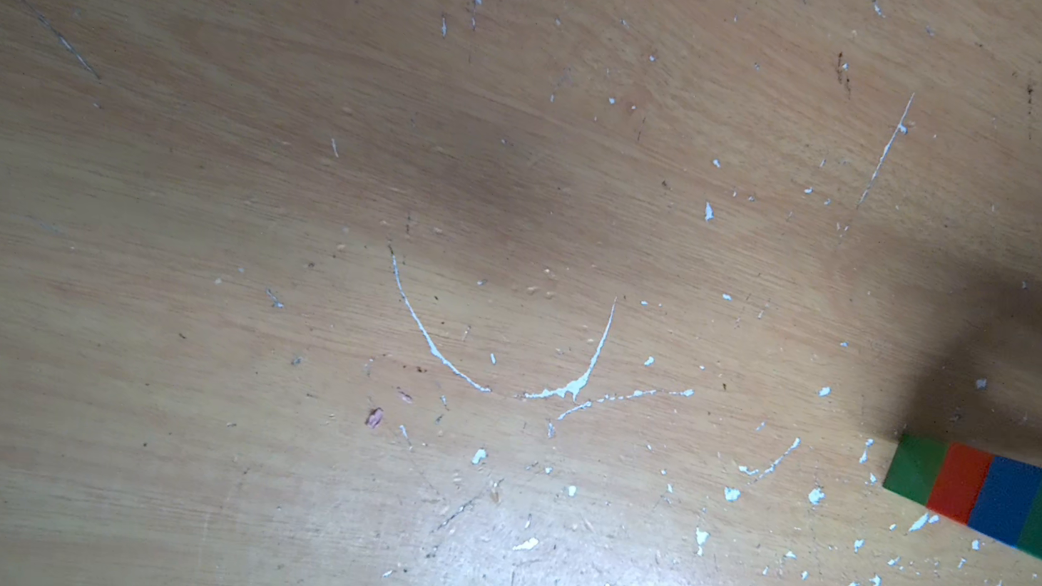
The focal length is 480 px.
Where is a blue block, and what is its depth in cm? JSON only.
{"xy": [1009, 489], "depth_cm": 19.6}
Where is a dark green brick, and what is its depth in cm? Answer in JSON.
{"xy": [919, 456], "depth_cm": 24.9}
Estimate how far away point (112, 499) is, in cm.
18.6
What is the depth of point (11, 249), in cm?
17.0
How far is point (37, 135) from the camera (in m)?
0.17
